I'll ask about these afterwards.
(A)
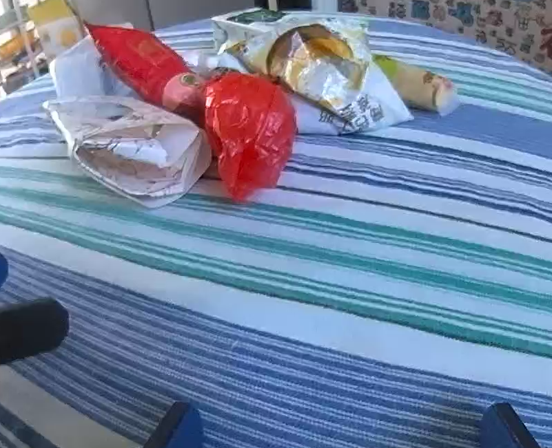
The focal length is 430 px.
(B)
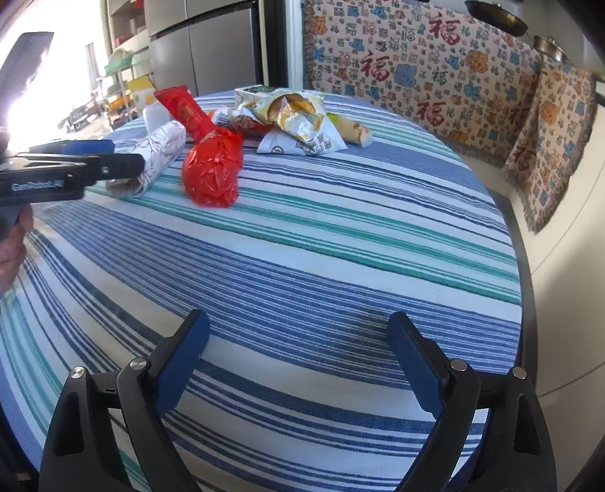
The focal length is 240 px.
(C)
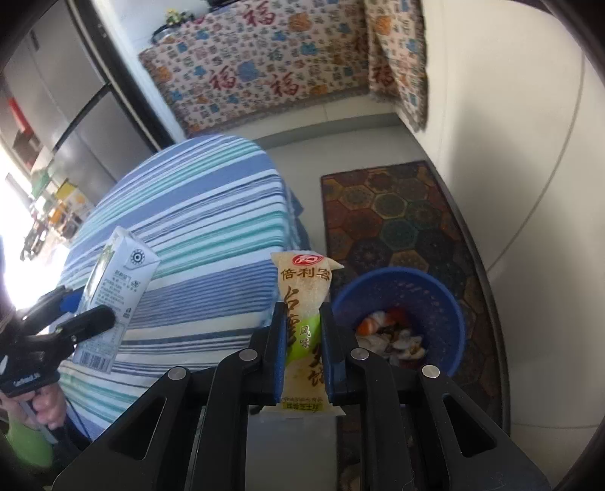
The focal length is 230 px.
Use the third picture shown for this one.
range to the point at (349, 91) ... 0.854 m
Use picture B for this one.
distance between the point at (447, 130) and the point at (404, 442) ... 1.034 m
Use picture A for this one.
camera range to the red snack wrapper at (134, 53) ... 0.247 m
